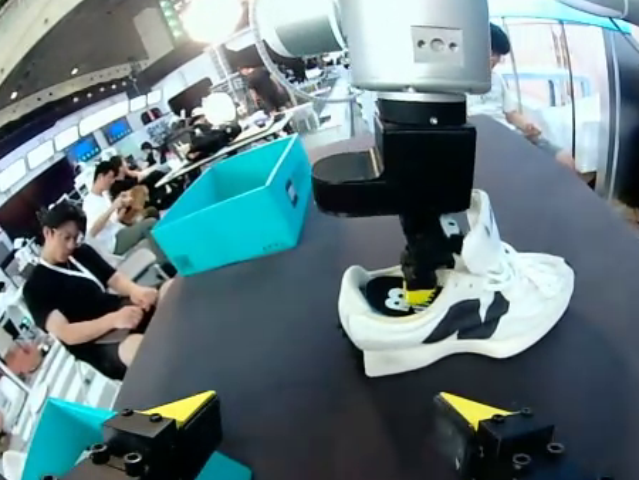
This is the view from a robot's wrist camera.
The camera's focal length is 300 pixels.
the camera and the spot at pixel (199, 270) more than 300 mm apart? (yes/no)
yes
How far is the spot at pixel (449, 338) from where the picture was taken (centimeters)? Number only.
27.5
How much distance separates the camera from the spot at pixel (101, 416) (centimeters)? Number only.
20.7
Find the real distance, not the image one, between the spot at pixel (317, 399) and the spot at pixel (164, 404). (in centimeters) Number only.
25.6
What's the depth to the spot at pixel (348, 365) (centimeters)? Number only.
33.6
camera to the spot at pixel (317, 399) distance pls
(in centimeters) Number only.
31.0
